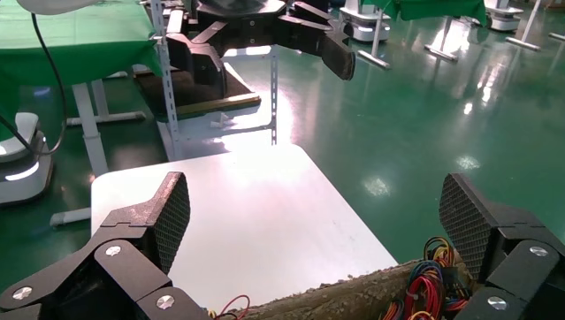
the spot at x=532, y=123/the spot at x=187, y=141 farther from lens ... spot at x=532, y=123
the spot at x=544, y=134 vs the spot at x=434, y=101 nearer camera ... spot at x=544, y=134
camera proximity the spot at x=240, y=289 vs the spot at x=305, y=164 ... spot at x=240, y=289
